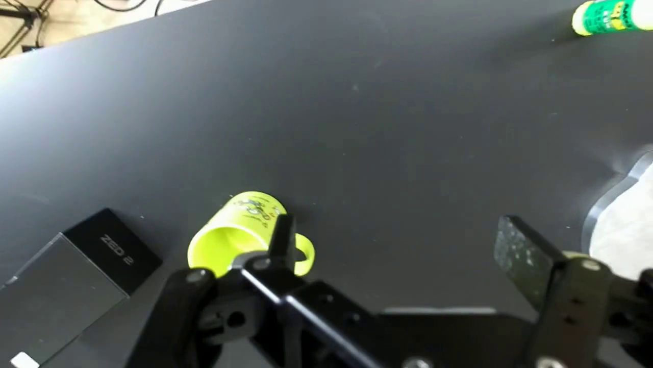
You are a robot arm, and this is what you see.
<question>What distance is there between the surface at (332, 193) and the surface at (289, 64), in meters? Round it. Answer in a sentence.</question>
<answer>The direct distance between the surface at (332, 193) and the surface at (289, 64) works out to 0.15 m.</answer>
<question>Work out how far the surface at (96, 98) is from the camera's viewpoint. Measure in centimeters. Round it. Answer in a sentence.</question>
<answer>In this image, the depth of the surface at (96, 98) is roughly 43 cm.</answer>
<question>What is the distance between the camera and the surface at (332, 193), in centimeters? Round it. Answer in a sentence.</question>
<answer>Seen from the camera, the surface at (332, 193) lies at a depth of 44 cm.</answer>
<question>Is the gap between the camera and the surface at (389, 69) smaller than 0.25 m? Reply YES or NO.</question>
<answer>NO</answer>
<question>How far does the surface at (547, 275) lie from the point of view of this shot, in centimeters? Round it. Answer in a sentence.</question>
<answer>Looking through the camera, the surface at (547, 275) is about 12 cm away.</answer>
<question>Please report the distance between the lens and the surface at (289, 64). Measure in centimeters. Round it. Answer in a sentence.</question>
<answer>In camera coordinates, the surface at (289, 64) has a depth of 40 cm.</answer>
